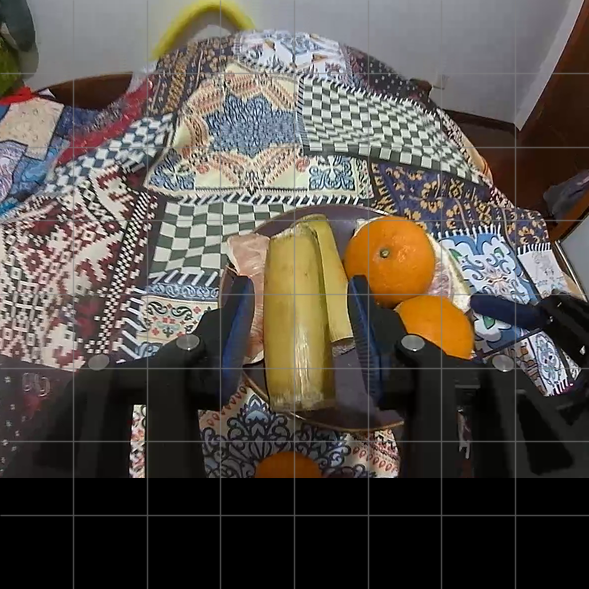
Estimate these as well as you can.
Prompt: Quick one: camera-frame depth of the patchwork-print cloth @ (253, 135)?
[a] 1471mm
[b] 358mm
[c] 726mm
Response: b

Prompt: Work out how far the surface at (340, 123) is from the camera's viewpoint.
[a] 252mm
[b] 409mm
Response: b

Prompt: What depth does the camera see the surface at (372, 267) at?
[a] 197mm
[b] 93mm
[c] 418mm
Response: a

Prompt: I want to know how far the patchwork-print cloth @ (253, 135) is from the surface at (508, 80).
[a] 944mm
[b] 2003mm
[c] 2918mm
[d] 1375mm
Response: b

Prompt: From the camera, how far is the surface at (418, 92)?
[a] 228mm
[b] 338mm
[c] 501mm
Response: c

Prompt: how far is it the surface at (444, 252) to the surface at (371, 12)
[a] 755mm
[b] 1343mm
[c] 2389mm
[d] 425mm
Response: b

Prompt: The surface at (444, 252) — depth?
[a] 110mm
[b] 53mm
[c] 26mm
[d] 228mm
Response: d

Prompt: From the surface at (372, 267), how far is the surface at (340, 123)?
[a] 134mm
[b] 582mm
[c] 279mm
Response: c

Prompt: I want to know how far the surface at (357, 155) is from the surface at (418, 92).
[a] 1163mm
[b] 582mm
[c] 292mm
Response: c

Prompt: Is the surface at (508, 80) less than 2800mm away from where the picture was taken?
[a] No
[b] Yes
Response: b

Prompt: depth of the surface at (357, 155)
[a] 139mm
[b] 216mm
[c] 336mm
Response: c

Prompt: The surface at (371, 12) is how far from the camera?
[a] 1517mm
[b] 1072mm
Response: b

